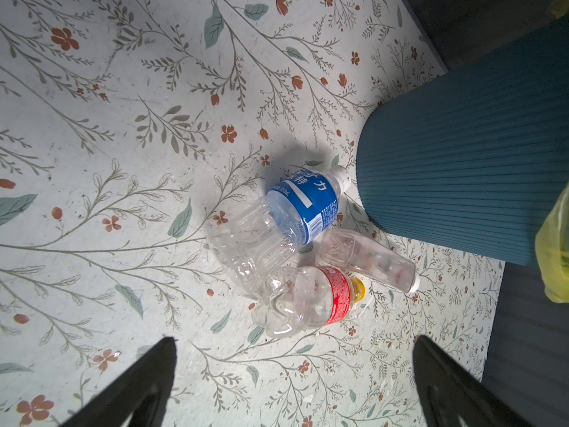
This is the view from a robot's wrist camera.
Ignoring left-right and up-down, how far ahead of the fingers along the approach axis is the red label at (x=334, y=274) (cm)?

14.9

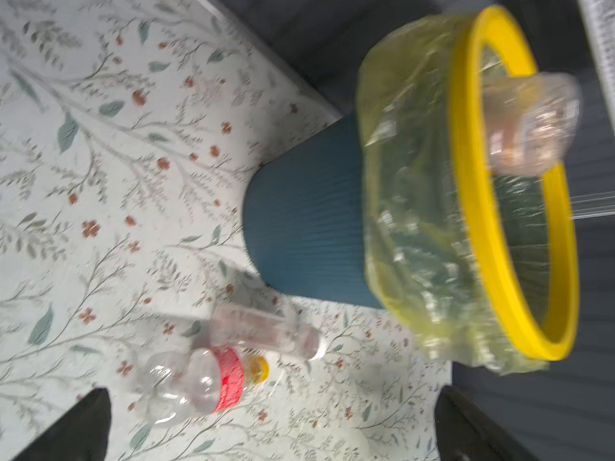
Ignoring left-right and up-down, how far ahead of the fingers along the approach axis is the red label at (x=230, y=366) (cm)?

18.6

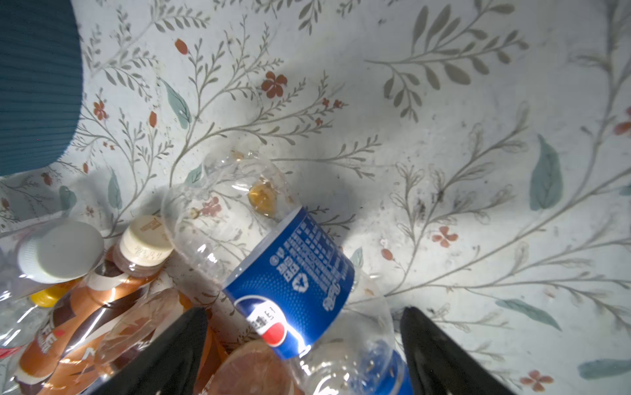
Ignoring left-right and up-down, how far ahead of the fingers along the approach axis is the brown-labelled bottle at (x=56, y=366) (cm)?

3.0

